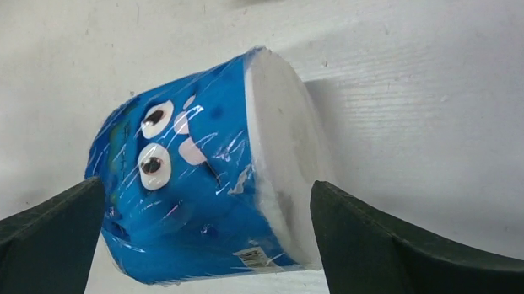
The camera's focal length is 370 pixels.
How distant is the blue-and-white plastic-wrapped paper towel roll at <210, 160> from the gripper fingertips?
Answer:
0.01 m
